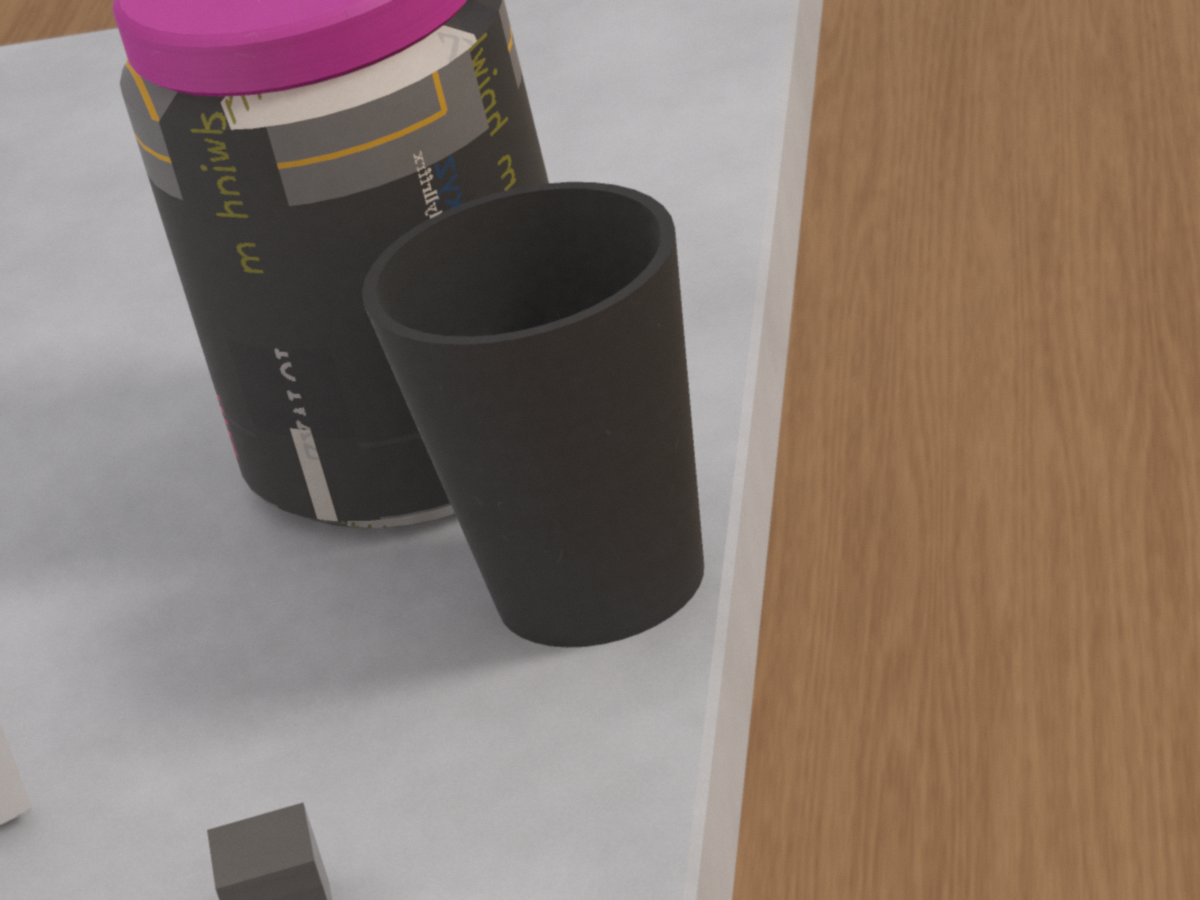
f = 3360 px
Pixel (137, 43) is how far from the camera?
28.8 in
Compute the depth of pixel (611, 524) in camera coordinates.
27.6 in
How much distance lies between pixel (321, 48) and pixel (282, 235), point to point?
1.7 in
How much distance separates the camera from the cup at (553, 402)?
26.8 in
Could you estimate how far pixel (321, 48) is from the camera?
28.1 in
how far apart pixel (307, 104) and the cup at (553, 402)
3.6 in
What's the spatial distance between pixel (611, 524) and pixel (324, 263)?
3.6 in
